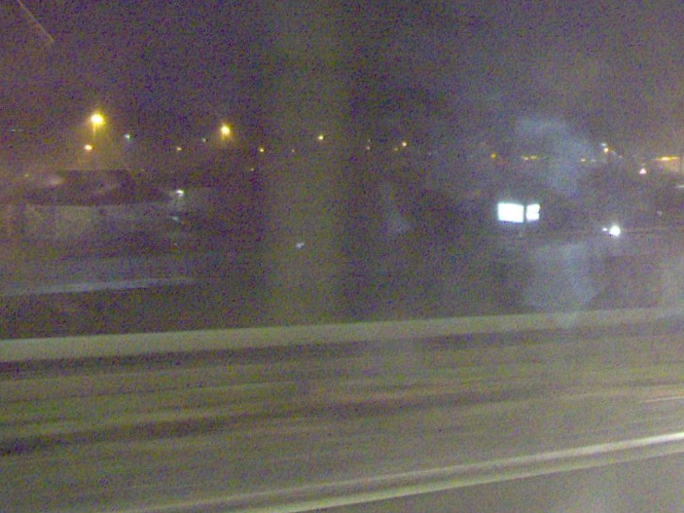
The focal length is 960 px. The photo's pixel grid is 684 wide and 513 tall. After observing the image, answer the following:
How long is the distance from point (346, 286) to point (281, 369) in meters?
4.82

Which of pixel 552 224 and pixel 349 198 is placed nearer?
pixel 349 198

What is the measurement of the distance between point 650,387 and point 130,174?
238 inches

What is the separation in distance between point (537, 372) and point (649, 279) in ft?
18.4

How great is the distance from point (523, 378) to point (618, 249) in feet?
17.3

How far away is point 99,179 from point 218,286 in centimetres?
157

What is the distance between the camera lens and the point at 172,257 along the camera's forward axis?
1029cm

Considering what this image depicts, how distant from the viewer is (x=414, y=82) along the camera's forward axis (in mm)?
17288

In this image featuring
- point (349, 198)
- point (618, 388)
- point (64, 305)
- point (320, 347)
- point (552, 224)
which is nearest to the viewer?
point (320, 347)

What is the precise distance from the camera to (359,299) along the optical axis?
1041 cm

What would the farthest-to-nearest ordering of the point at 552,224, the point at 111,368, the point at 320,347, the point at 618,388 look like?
the point at 552,224 → the point at 618,388 → the point at 320,347 → the point at 111,368

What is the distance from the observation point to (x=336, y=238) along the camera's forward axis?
10.4 meters

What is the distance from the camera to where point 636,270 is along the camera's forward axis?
12199 mm

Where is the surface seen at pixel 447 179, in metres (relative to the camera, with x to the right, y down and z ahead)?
(1.83, -1.27, 16.34)

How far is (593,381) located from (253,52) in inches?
459

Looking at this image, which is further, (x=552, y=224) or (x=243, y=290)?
(x=552, y=224)

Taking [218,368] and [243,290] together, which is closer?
[218,368]

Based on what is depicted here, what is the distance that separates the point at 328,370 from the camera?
5.69 m

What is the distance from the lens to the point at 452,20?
1610 cm

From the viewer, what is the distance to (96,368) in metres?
5.26

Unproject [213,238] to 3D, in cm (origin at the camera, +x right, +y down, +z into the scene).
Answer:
(-128, -18, 1018)

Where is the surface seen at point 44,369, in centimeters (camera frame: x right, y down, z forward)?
(-149, 54, 518)

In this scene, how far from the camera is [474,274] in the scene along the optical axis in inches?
445
